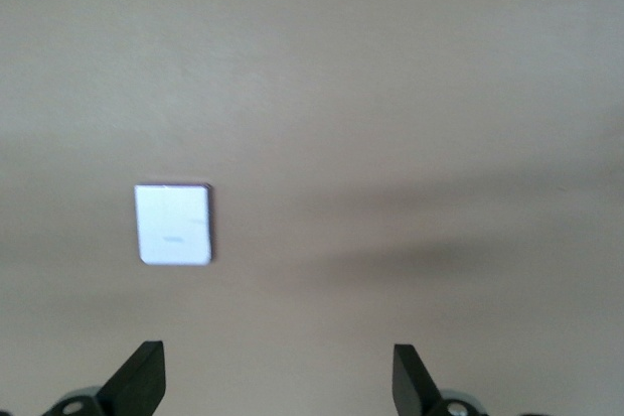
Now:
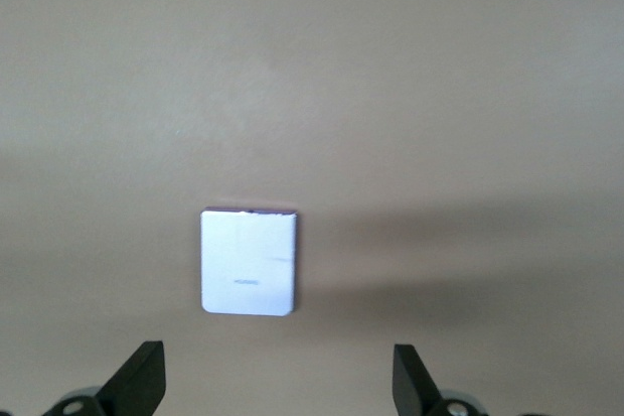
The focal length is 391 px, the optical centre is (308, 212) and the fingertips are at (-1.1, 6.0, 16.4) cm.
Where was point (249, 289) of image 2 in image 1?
[175, 245]
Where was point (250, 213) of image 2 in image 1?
[171, 186]
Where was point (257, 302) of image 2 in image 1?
[182, 255]
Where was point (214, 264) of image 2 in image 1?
[148, 226]
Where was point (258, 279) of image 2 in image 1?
[181, 236]
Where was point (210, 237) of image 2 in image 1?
[143, 205]
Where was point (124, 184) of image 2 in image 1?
[76, 167]
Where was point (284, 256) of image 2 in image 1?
[200, 219]
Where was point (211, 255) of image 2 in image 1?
[145, 219]
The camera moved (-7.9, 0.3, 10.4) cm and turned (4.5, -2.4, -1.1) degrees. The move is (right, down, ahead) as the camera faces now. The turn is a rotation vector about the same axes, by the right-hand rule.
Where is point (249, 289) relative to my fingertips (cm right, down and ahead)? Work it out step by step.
Match in image 1: (175, 245)
Lens distortion: small
Without the rotation = (175, 245) rotated by (-4.5, 2.4, 1.1) degrees = (191, 273)
Parallax in x = 191 - 249 = -58 px
Pixels from centre = 191 - 308 = -117 px
Depth = (focal length × move right - pixels from centre × move ahead) / parallax = (391 × (-7.9) - (-117) × 10.4) / (-58) = (-3088.9 - (-1216.8)) / (-58) = -1872.1 / (-58) = 32.3 cm
Right of the camera = (x - centre x) × depth / focal length = (249 - 308) × 32.3 / 391 = -4.9 cm
Down from the camera = (y - centre y) × depth / focal length = (289 - 212) × 32.3 / 391 = 6.4 cm
Offset = (right, down, depth) - fingertips = (-4.9, 6.4, 32.3) - (-1.1, 6.0, 16.4) = (-3.8, 0.4, 15.9) cm
Between the fingers? no
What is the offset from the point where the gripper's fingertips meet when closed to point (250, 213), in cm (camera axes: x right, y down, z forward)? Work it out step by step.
Match in image 1: (171, 186)
Lens distortion: small
Without the rotation = (171, 186) rotated by (-4.5, 2.4, 1.1) degrees = (190, 214)
Parallax in x = 190 - 250 = -60 px
Pixels from centre = 190 - 308 = -118 px
Depth = (focal length × move right - pixels from centre × move ahead) / parallax = (391 × (-7.9) - (-118) × 10.4) / (-60) = (-3088.9 - (-1227.2)) / (-60) = -1861.7 / (-60) = 31.0 cm
Right of the camera = (x - centre x) × depth / focal length = (250 - 308) × 31.0 / 391 = -4.6 cm
Down from the camera = (y - centre y) × depth / focal length = (213 - 212) × 31.0 / 391 = 0.1 cm
Offset = (right, down, depth) - fingertips = (-4.6, 0.1, 31.0) - (-1.1, 6.0, 16.4) = (-3.5, -5.9, 14.6) cm
Between the fingers? no
